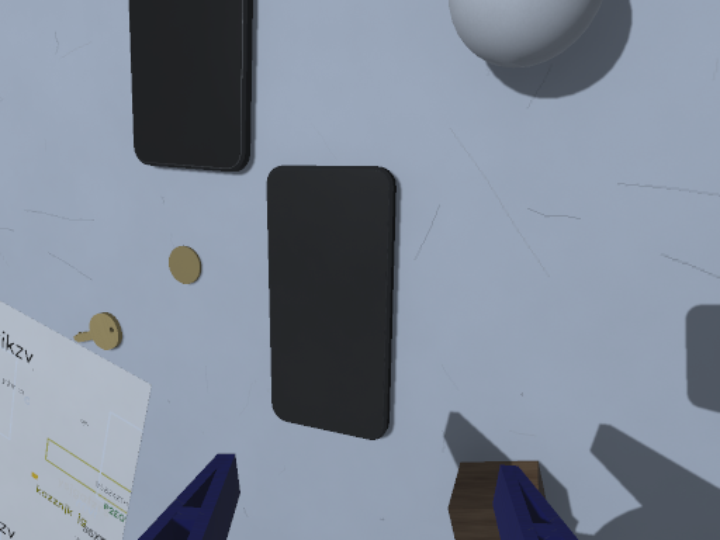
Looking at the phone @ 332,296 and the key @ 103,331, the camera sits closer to the phone.
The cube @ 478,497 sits 21.5 centimeters from the camera.
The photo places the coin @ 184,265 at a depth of 28.6 centimeters.
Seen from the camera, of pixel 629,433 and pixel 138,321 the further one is pixel 138,321.
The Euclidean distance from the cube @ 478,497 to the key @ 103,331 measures 25.9 centimeters.
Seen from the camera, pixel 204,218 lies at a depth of 27.7 centimeters.
